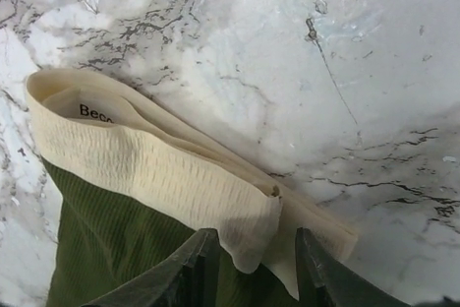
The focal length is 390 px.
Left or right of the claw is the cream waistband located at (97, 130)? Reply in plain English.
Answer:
The side of the gripper that the cream waistband is on is the left.
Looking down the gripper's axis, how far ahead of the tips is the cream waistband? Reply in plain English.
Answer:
The forward offset of the cream waistband from the gripper's fingertips along the gripper's axis is 1.3 inches.
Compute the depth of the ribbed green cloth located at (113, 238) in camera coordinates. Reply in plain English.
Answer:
The z-distance from the camera to the ribbed green cloth is 7.1 inches.
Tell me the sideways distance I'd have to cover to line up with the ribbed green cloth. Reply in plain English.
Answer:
Lining my fingers up with the ribbed green cloth takes a sideways move of 2.7 inches left.
